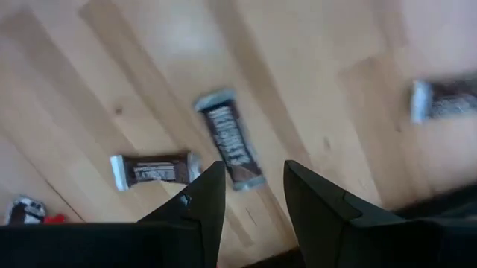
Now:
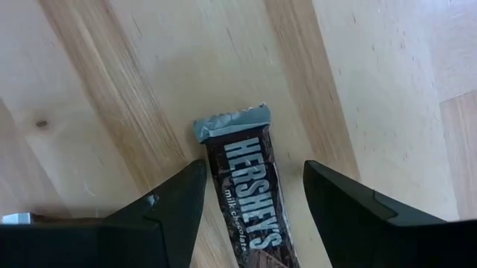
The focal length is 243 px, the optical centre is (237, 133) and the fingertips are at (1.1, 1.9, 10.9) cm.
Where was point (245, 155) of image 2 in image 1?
[221, 116]
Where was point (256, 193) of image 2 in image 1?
[231, 136]
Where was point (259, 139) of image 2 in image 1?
[228, 107]
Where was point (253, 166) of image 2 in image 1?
[227, 121]
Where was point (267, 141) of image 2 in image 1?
[232, 107]
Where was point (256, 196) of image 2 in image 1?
[231, 137]
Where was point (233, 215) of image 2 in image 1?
[221, 148]
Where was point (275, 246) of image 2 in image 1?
[245, 163]
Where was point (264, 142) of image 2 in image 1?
[231, 108]
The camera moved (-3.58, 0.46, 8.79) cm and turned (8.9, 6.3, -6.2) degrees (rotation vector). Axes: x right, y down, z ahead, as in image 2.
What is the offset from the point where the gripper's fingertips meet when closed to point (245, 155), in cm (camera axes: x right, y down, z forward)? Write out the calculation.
In image 1: (221, 116)
Lens distortion: small
Corrected for the turn = (221, 116) rotated by (-8.9, -6.3, 6.2) degrees = (194, 151)
Parallax in x = 194 - 245 = -51 px
Pixels from centre = 194 - 237 = -43 px
Depth = (focal length · move right - pixels from centre · move ahead) / parallax = (243 · (-3.58) - (-43) · 8.79) / (-51) = (-869.94 - (-377.97)) / (-51) = -491.97 / (-51) = 9.6 cm
Right of the camera = (x - centre x) · depth / focal length = (245 - 237) · 9.6 / 243 = 0.3 cm
Down from the camera = (y - centre y) · depth / focal length = (155 - 133) · 9.6 / 243 = 0.9 cm
Offset = (right, down, depth) - fingertips = (0.3, 0.9, 9.6) - (1.1, 1.9, 10.9) = (-0.8, -1.0, -1.3) cm
Between the fingers? maybe
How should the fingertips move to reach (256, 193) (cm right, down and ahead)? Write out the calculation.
In image 1: (231, 136)
Lens distortion: small
Corrected for the turn = (231, 136) rotated by (-8.9, -6.3, 6.2) degrees = (201, 172)
Parallax in x = 201 - 256 = -55 px
Pixels from centre = 201 - 237 = -36 px
Depth = (focal length · move right - pixels from centre · move ahead) / parallax = (243 · (-3.58) - (-36) · 8.79) / (-55) = (-869.94 - (-316.44)) / (-55) = -553.5 / (-55) = 10.1 cm
Right of the camera = (x - centre x) · depth / focal length = (256 - 237) · 10.1 / 243 = 0.8 cm
Down from the camera = (y - centre y) · depth / focal length = (193 - 133) · 10.1 / 243 = 2.5 cm
Offset = (right, down, depth) - fingertips = (0.8, 2.5, 10.1) - (1.1, 1.9, 10.9) = (-0.3, 0.6, -0.8) cm
Between the fingers? yes
